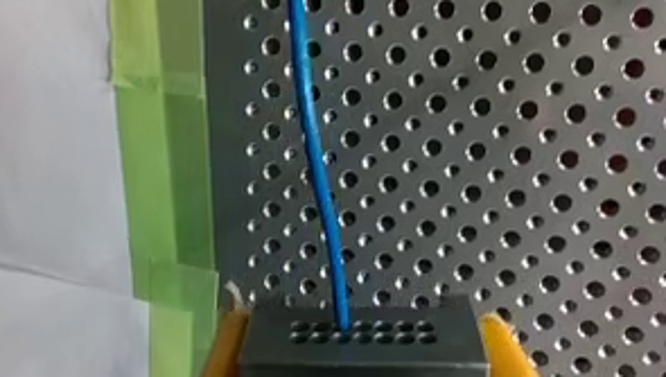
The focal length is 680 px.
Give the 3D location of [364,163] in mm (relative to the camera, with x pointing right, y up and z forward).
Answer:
(15, 12, 328)

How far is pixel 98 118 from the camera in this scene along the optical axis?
36.4 centimetres

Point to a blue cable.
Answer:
(314, 152)

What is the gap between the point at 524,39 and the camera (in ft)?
0.961

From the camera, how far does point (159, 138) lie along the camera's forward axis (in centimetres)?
35.6

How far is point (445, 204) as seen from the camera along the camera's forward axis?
1.055ft

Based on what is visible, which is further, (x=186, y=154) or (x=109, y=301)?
(x=109, y=301)

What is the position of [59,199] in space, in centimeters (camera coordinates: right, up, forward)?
(-15.2, -0.7, 38.6)

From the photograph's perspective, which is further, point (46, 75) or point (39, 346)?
point (39, 346)

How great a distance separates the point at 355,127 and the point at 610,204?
0.122 metres

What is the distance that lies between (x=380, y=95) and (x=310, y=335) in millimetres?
215

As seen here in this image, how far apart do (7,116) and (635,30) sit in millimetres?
318

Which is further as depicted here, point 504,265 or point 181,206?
point 181,206

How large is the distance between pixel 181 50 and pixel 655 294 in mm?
251

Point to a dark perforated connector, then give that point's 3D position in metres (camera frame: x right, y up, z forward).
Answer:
(362, 344), at (0.005, -0.026, 0.111)

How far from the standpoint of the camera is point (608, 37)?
284mm

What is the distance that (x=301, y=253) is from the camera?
35.1cm

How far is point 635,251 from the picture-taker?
0.302 m

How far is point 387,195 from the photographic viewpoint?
0.329m
